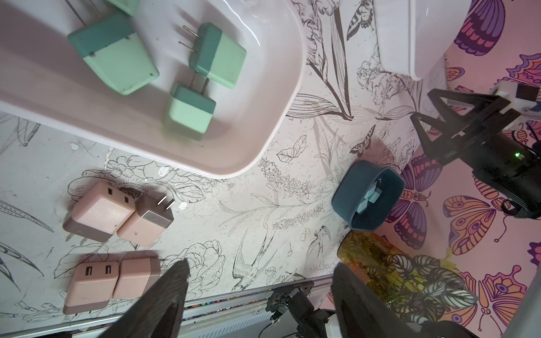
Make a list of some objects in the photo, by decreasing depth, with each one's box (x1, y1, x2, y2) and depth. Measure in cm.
- blue square container: [332, 160, 405, 231]; 44.1 cm
- white plastic container: [374, 0, 471, 81]; 27.4 cm
- pink charger plug: [113, 258, 161, 299]; 23.7 cm
- pink charger plug: [117, 195, 174, 247]; 21.4 cm
- pink charger plug: [63, 262, 119, 315]; 21.1 cm
- green charger plug: [163, 74, 216, 141]; 18.9 cm
- pink charger plug: [63, 181, 135, 242]; 18.5 cm
- green charger plug: [179, 22, 247, 89]; 18.0 cm
- white plastic tray: [0, 0, 306, 178]; 14.9 cm
- green charger plug: [66, 1, 159, 95]; 14.1 cm

